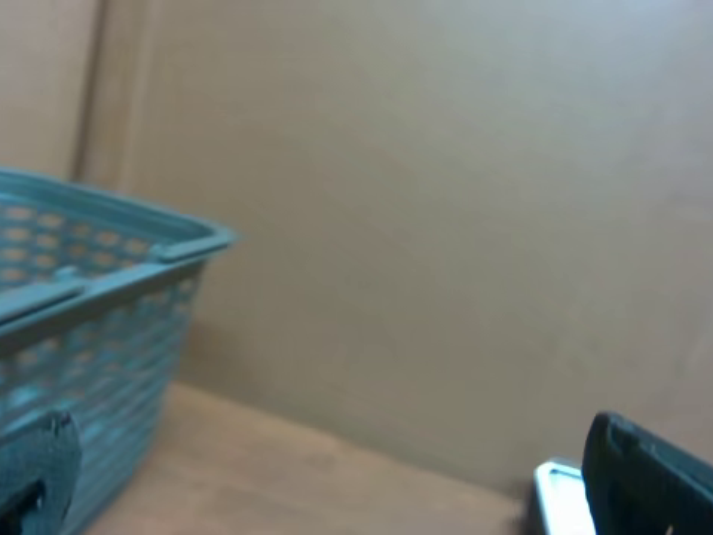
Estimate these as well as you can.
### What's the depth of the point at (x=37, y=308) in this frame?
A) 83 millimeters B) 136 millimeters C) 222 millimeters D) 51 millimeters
C) 222 millimeters

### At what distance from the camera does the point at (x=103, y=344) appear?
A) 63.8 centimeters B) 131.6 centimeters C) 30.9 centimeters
C) 30.9 centimeters

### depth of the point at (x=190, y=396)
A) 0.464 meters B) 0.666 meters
B) 0.666 meters

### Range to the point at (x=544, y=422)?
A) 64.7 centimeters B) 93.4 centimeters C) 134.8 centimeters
A) 64.7 centimeters

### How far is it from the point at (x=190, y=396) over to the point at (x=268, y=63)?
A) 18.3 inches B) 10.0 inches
A) 18.3 inches

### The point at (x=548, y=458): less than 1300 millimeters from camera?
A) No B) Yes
B) Yes

